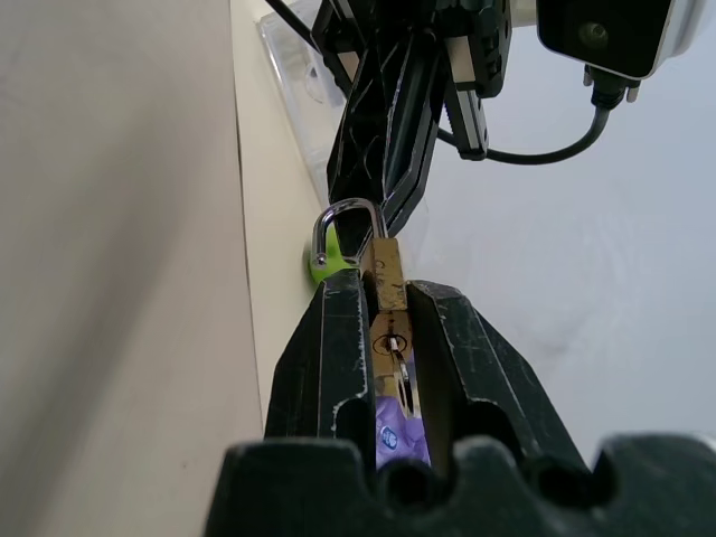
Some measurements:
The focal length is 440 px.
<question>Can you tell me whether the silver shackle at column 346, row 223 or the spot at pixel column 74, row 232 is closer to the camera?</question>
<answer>the silver shackle at column 346, row 223</answer>
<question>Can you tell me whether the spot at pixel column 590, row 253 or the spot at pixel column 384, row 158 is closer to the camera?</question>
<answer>the spot at pixel column 384, row 158</answer>
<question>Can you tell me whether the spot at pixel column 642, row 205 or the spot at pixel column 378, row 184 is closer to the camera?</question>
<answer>the spot at pixel column 378, row 184</answer>
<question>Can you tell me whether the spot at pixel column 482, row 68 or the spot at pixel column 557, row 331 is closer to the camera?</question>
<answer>the spot at pixel column 482, row 68</answer>
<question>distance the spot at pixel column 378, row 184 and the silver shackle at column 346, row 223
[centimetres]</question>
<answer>1.5 cm</answer>
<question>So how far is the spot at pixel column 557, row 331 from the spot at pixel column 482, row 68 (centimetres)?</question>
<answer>52.2 cm</answer>
